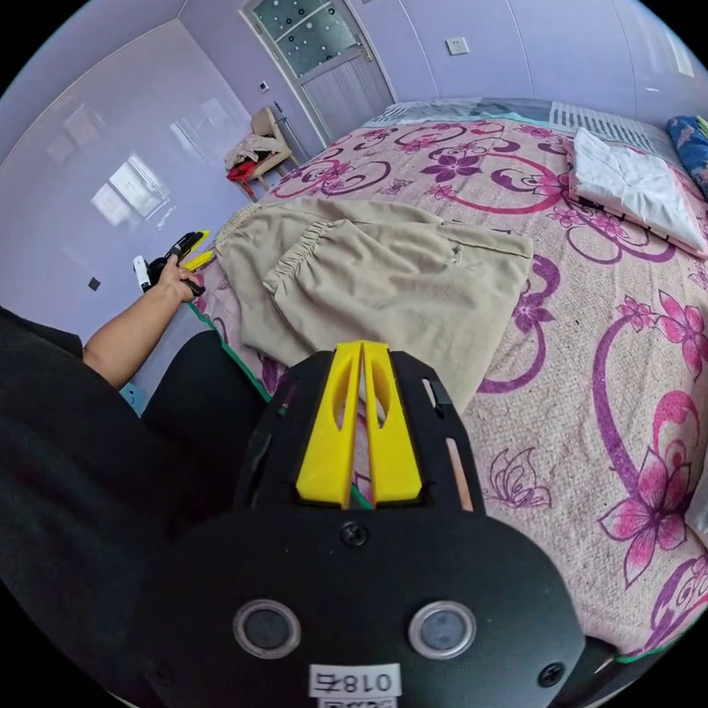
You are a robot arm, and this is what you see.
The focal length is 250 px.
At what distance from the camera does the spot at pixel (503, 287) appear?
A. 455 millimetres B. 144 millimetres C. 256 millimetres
C. 256 millimetres
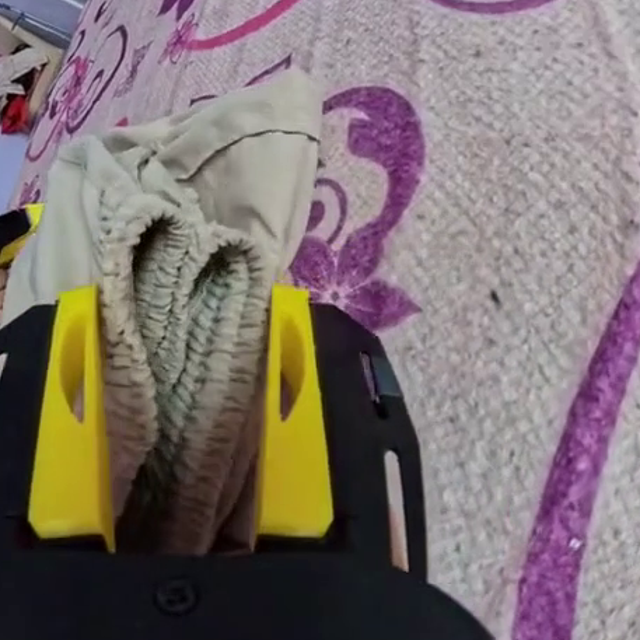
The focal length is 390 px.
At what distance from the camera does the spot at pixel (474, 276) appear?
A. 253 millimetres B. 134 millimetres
B. 134 millimetres
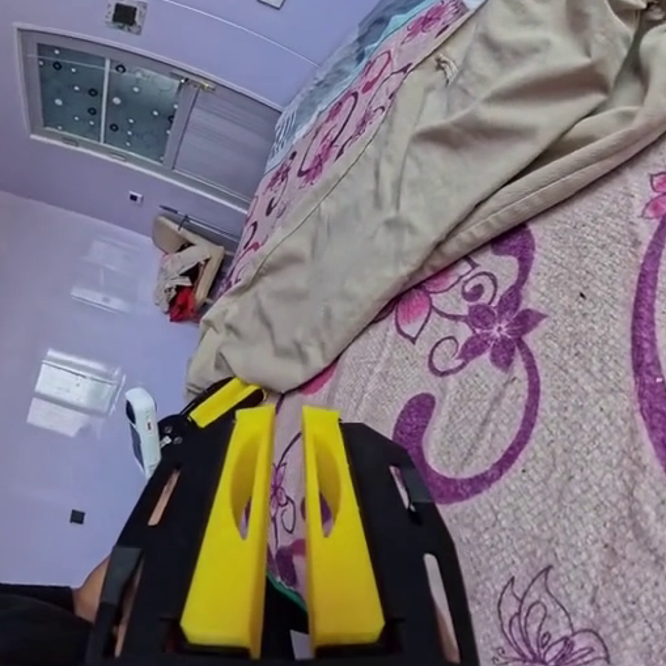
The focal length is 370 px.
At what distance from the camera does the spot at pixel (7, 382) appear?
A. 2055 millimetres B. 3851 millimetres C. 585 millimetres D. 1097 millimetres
A. 2055 millimetres
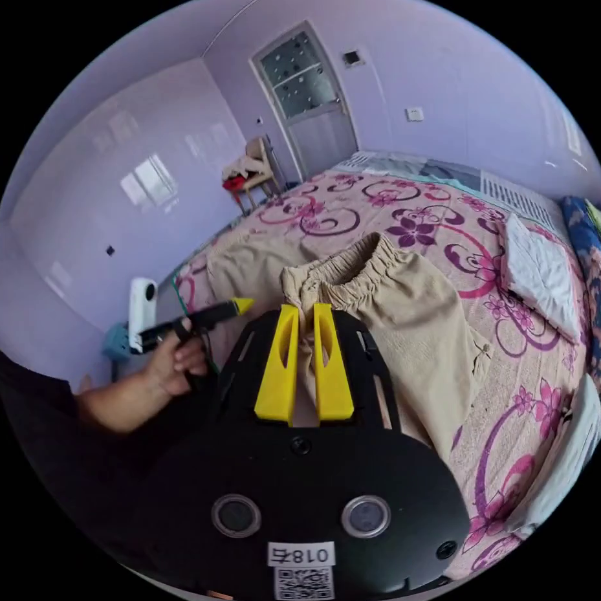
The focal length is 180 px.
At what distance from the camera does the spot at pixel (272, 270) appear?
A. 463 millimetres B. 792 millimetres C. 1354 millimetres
A. 463 millimetres
